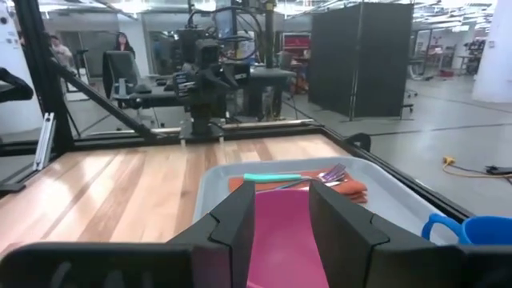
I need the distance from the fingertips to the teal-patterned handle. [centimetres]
39.7 centimetres

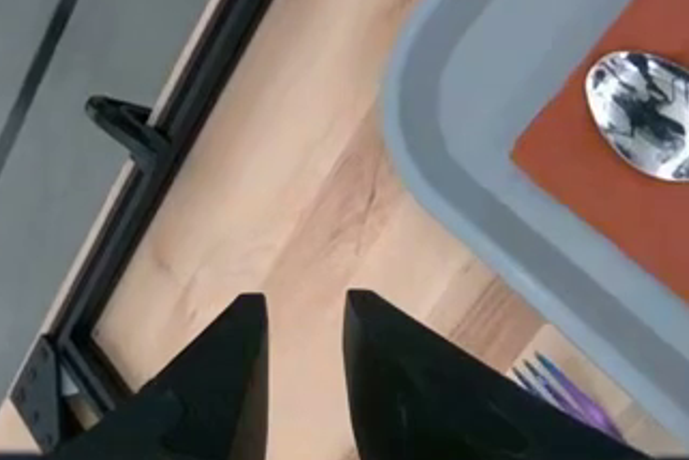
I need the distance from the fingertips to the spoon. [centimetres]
20.4 centimetres

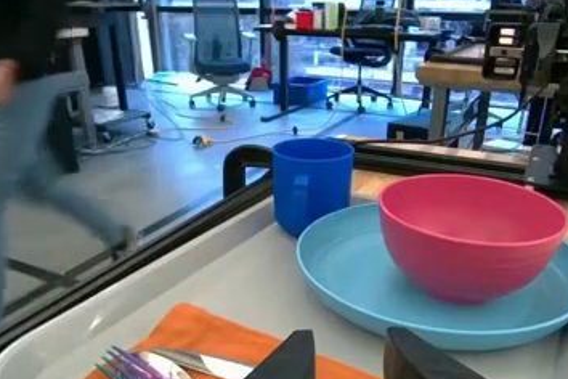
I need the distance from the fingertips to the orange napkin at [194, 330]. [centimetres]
29.0 centimetres

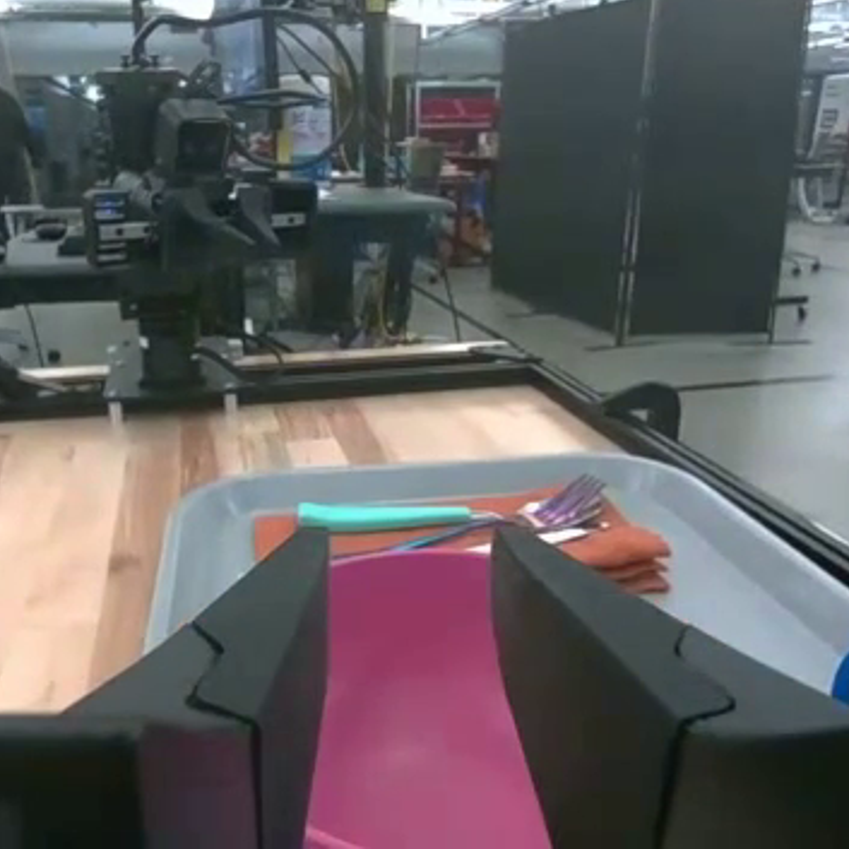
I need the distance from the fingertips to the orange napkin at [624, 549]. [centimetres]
38.1 centimetres

